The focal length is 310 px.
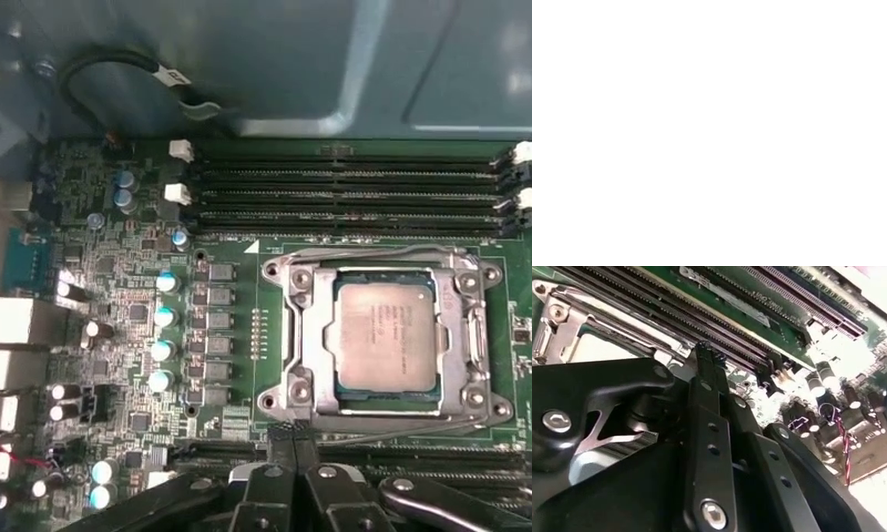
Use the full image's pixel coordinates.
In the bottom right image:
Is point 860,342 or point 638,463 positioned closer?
point 638,463

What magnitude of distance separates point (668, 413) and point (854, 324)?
102 millimetres

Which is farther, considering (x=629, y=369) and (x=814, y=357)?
(x=814, y=357)

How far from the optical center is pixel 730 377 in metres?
0.188

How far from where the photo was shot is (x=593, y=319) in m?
0.154

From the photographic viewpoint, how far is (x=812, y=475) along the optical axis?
0.103 m

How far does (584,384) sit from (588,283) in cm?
7.7

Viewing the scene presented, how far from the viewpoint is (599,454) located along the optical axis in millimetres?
245

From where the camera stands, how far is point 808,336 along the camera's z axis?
6.26 inches

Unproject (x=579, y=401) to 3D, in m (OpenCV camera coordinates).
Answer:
(-0.034, 0.001, 0.078)

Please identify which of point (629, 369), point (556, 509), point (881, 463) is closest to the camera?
point (556, 509)

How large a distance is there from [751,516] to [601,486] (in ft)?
0.121

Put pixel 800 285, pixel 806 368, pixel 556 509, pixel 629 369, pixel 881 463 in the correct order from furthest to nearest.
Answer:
pixel 881 463 > pixel 806 368 > pixel 800 285 > pixel 629 369 > pixel 556 509

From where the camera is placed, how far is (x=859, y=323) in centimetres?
15.3

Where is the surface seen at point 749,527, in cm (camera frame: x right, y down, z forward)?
(0.9, 3.0, 7.4)

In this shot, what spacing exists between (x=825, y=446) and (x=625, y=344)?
0.143 metres

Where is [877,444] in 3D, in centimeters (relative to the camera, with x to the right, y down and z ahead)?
(10.2, 2.7, 19.8)

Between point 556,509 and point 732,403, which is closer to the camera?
point 556,509

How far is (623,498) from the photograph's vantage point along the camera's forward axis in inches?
2.53

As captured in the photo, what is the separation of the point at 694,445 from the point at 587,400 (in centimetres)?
3.1

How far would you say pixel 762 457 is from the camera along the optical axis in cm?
8.9

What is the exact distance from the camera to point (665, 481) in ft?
0.244
